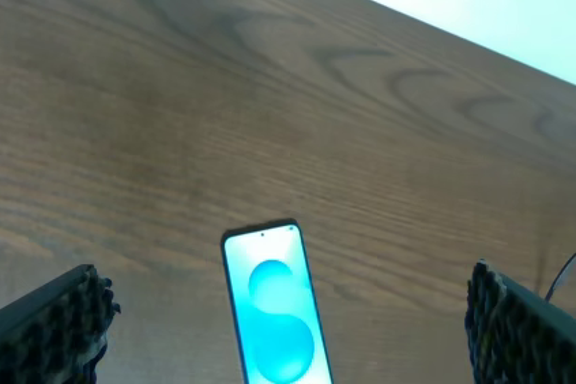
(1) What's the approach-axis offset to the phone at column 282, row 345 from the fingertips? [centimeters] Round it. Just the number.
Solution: 19
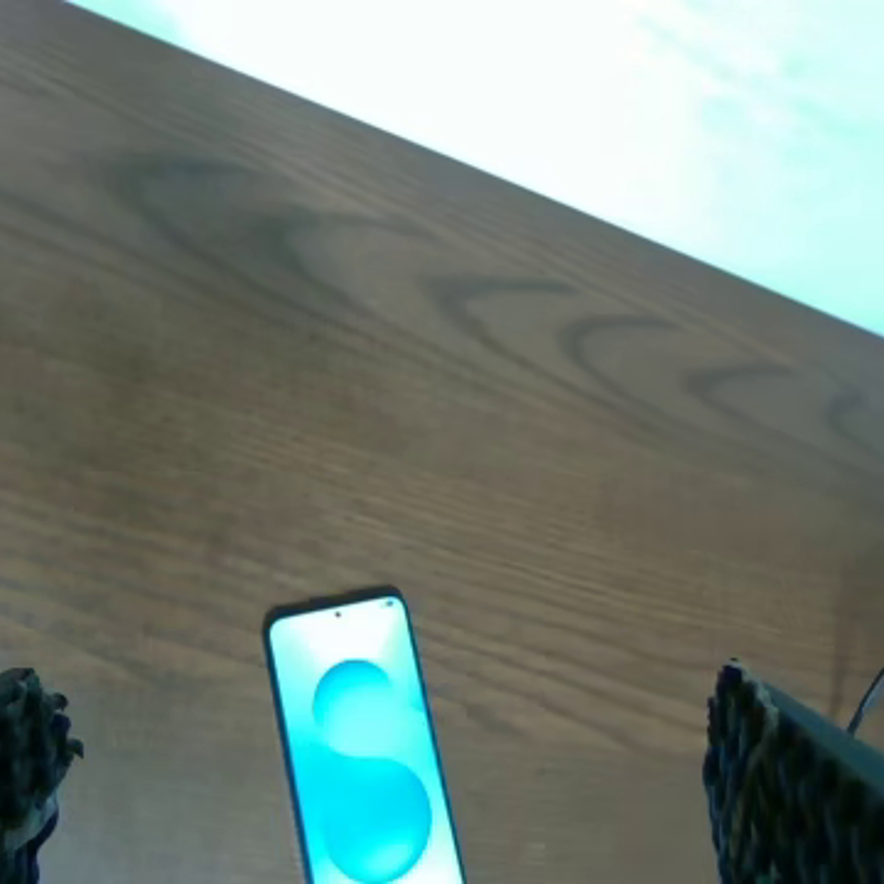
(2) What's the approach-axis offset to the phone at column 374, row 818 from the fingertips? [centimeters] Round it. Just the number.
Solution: 19
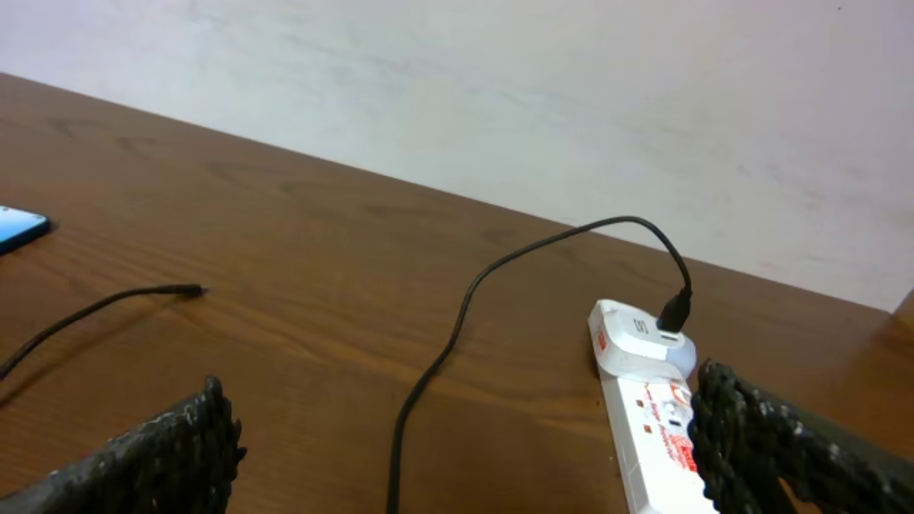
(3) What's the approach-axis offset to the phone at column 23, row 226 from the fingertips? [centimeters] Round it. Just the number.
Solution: 26
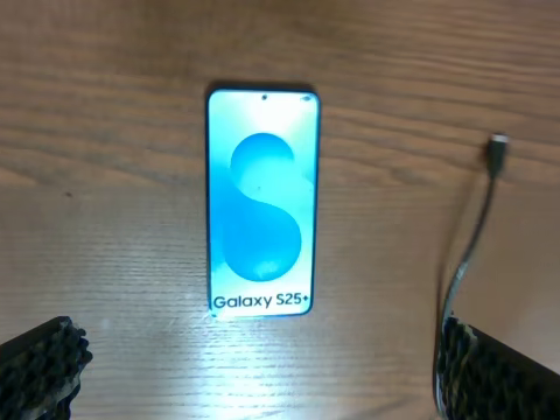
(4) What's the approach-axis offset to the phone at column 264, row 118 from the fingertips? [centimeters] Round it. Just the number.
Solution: 17
